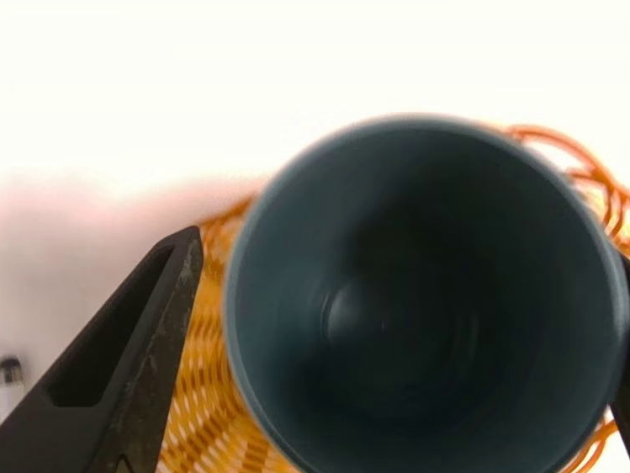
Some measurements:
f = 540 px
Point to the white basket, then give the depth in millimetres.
white basket not found
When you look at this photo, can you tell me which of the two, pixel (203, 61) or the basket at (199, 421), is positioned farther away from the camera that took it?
pixel (203, 61)
